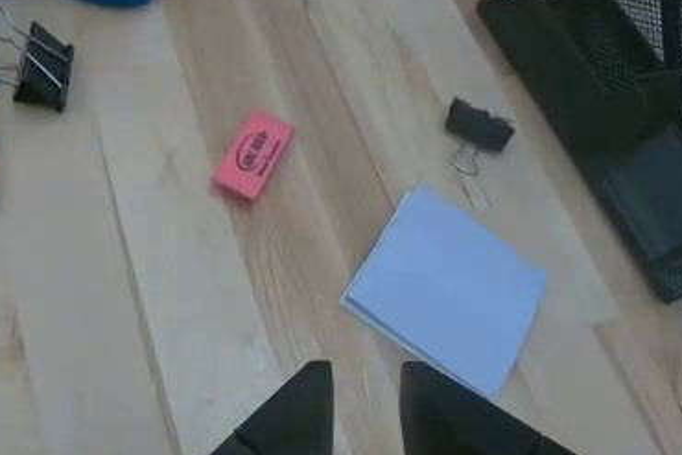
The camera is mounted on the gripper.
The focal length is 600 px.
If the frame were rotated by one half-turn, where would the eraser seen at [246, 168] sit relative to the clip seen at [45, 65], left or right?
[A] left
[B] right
[A]
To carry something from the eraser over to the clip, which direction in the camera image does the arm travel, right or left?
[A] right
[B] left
[B]
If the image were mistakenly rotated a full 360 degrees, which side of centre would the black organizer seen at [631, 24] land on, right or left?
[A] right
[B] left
[A]
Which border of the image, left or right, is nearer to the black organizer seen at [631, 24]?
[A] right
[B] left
[A]
